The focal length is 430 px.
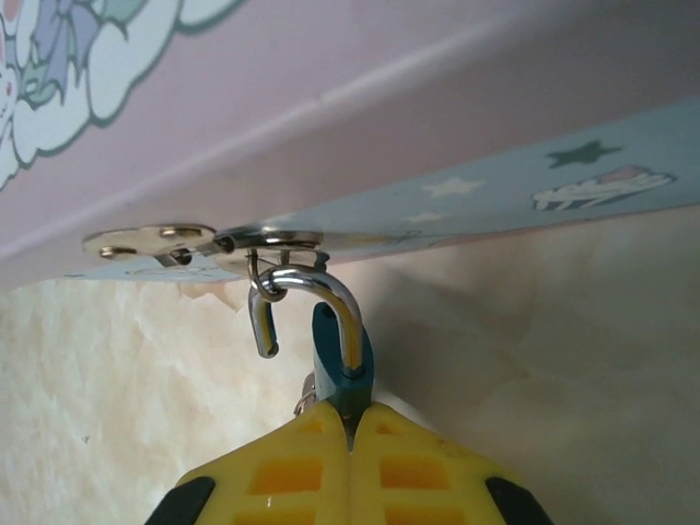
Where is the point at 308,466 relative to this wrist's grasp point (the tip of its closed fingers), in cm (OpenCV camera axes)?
(-0.7, -0.2, -2.3)

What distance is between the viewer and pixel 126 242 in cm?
6.3

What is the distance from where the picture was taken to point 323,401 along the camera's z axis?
92 mm

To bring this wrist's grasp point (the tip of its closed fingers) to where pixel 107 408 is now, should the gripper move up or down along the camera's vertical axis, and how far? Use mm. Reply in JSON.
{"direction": "down", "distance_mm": 30}

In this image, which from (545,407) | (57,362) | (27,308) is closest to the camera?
(545,407)

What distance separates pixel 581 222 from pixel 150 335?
164 millimetres

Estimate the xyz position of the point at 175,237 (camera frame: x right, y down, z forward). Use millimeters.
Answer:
(-25, -4, 61)

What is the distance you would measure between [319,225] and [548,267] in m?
0.049

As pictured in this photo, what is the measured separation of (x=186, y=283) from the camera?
164mm

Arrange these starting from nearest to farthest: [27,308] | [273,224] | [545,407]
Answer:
[273,224], [545,407], [27,308]

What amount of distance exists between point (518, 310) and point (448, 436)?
0.033m

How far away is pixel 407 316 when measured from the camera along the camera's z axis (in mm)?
105

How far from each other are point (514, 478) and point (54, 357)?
26.3cm

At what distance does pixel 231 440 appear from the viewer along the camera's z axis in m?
0.143

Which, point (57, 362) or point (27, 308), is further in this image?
point (27, 308)

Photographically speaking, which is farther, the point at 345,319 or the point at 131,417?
the point at 131,417

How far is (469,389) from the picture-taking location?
9.4 centimetres

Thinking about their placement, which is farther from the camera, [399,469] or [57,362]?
[57,362]

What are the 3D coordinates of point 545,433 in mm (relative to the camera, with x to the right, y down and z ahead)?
(39, 33, 85)

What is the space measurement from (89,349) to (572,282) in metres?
0.222

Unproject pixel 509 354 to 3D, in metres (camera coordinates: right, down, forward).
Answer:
(0.033, 0.018, 0.090)

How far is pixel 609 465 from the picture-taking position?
7.8 cm

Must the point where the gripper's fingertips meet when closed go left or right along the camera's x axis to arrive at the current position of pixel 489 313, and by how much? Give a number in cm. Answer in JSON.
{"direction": "right", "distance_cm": 2.9}

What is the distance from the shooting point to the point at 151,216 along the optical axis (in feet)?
0.178

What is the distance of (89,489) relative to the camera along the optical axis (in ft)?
0.674

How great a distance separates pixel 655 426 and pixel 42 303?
302mm

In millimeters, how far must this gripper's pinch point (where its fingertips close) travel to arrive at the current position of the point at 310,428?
16
